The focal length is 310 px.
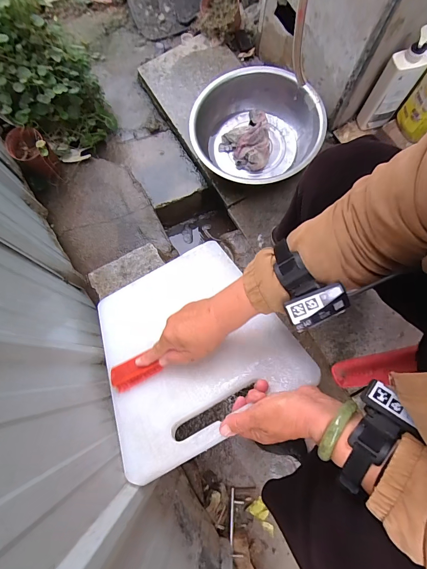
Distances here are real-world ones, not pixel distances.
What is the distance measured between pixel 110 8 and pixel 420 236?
1.326m

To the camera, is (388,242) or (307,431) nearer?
(388,242)

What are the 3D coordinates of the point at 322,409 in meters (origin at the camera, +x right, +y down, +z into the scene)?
(0.122, 0.142, 0.353)

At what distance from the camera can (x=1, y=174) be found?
649 millimetres

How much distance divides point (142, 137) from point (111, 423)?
877 mm

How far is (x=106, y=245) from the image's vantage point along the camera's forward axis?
0.861 m

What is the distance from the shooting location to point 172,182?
3.151 feet

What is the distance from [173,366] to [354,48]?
819 mm

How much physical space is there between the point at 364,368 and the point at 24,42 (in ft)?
3.760

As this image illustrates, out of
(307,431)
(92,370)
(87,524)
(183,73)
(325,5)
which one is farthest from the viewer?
(183,73)

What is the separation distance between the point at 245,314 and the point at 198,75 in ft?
3.022

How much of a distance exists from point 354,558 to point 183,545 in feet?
0.861

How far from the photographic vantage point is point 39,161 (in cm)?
84.7

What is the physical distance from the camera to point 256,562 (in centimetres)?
66.7

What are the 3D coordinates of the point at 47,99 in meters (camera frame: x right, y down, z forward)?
(-0.430, -0.478, 0.799)

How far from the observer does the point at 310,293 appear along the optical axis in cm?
36.2

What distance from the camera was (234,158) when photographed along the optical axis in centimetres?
92.0

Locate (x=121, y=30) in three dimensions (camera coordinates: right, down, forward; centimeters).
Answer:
(-32.7, -89.4, 110.3)

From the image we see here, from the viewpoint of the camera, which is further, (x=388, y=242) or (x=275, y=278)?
(x=275, y=278)

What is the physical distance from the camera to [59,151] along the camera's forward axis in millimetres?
913

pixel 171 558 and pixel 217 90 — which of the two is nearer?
pixel 171 558

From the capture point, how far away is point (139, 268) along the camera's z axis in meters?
0.698

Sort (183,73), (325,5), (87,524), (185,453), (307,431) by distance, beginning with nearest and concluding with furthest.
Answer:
(87,524), (307,431), (185,453), (325,5), (183,73)
